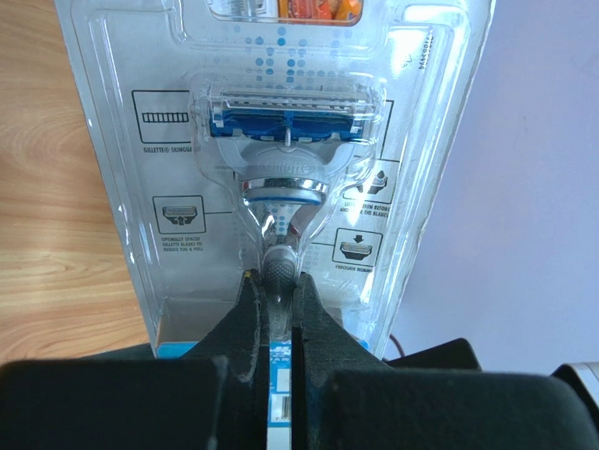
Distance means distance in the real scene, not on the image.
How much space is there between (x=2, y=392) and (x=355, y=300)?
6.14 inches

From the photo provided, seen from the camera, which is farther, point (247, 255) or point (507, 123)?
point (507, 123)

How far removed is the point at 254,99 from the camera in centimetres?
12.3

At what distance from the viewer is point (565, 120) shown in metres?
0.731

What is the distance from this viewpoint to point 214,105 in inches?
4.84

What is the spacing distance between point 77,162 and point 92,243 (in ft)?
0.210

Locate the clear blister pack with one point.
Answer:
[161, 187]

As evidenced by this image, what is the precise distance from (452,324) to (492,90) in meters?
0.468

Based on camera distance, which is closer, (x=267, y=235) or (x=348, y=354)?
(x=348, y=354)

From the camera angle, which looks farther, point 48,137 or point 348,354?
point 48,137

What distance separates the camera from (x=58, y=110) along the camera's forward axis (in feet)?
0.859

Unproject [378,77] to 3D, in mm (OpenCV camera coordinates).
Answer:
(23, -44, 122)

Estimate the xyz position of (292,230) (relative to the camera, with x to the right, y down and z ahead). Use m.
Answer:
(-0.002, 0.002, 0.139)

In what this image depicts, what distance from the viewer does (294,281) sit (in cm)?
13.0

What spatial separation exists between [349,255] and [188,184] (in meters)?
0.068

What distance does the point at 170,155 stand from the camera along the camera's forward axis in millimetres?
132

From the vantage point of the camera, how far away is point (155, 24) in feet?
0.358

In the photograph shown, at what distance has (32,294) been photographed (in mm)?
281
